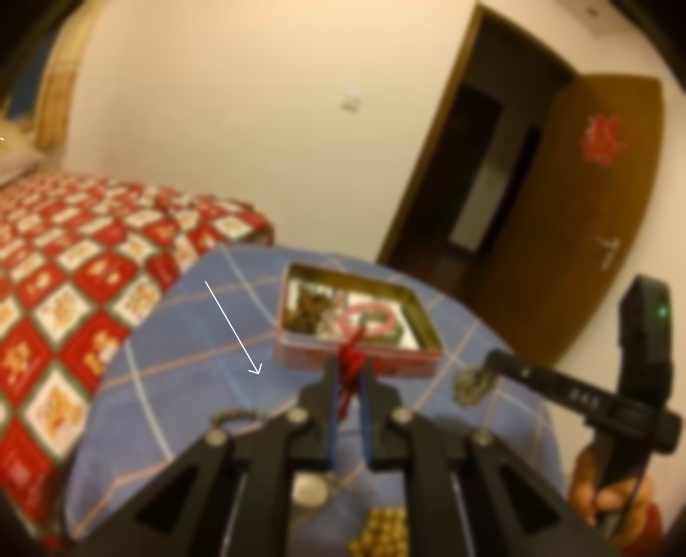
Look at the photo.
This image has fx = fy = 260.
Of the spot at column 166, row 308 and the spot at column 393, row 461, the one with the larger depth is the spot at column 166, row 308.
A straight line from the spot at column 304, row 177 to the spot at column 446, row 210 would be 215.2 cm long.
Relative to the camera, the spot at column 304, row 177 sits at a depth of 132.8 cm.
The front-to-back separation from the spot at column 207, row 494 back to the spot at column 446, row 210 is 284.6 cm.
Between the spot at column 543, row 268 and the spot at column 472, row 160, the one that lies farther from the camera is the spot at column 472, row 160.
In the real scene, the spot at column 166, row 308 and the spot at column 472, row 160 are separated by 324.5 cm, point to point.
